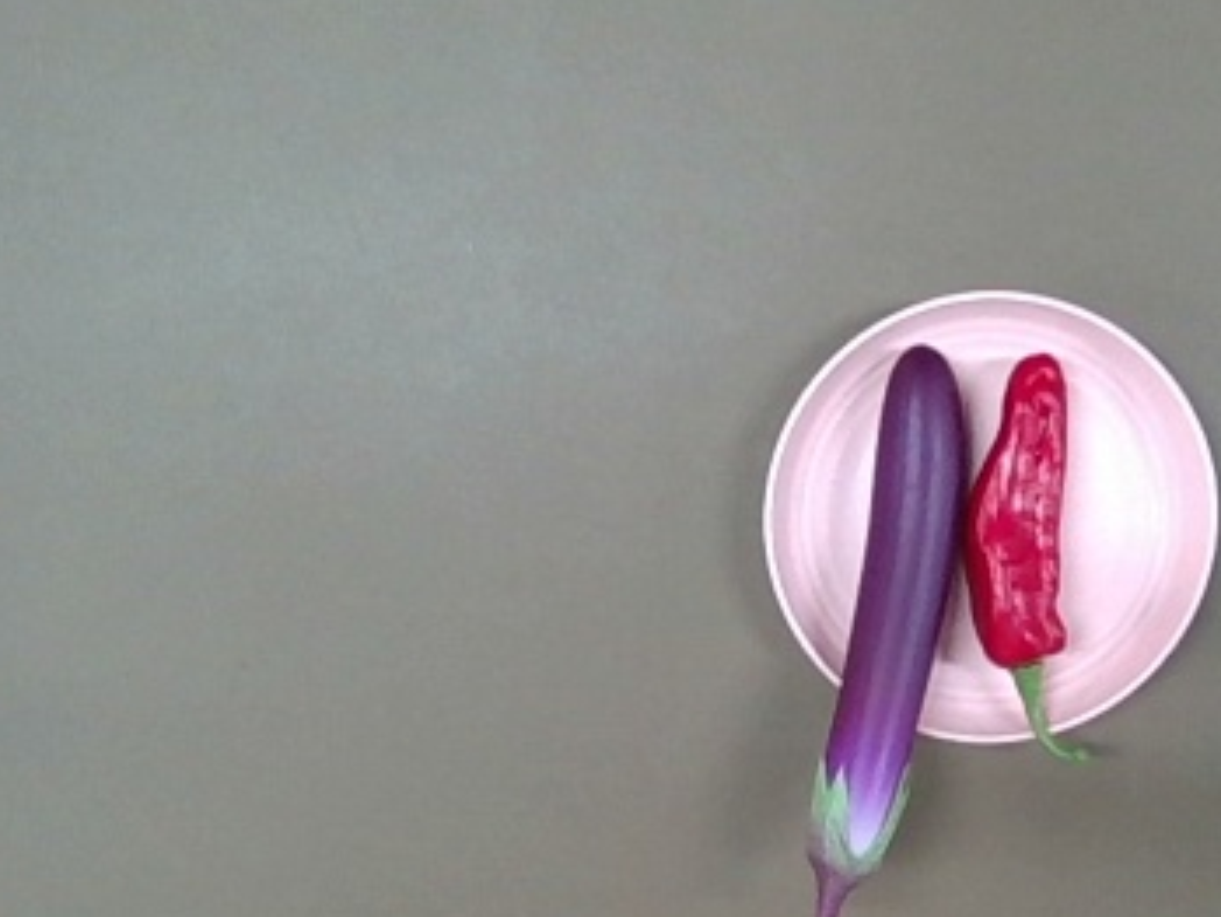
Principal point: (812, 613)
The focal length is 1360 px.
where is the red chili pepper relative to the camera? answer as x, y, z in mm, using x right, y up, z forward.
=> (86, 44, 570)
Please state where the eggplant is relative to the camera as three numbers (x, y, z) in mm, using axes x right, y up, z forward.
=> (19, -77, 562)
